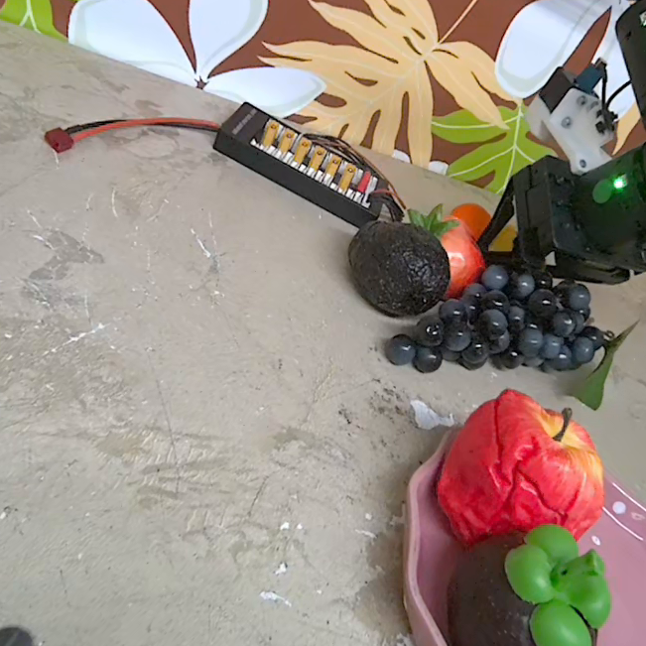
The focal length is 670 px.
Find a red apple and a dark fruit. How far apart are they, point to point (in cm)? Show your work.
Red apple: pixel (521, 474), depth ≈ 29.3 cm
Dark fruit: pixel (396, 255), depth ≈ 42.6 cm
Gap in the image plane ≈ 10.8 cm
Depth gap = 42.6 - 29.3 = 13.3 cm
Distance = √(gap in the image plane² + depth gap²) = √(10.8² + 13.3²) = 17.1 cm
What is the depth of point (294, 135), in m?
0.545
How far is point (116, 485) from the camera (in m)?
0.278
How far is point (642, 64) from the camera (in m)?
0.400
